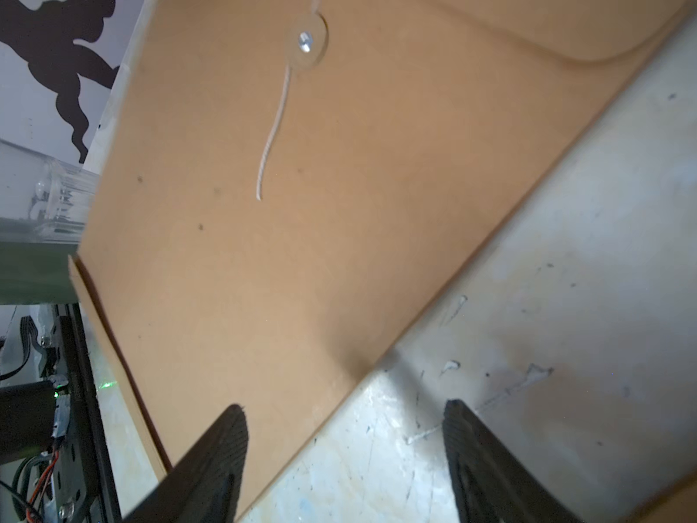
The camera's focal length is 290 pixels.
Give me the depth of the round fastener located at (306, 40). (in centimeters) about 15.8 centimeters
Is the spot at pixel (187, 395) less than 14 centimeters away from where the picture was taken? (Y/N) N
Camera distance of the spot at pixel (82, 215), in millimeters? about 297 millimeters
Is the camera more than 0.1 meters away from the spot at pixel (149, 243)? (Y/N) Y
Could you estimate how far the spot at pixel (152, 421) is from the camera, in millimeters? about 214 millimeters
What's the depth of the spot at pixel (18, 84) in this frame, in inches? about 14.2 inches
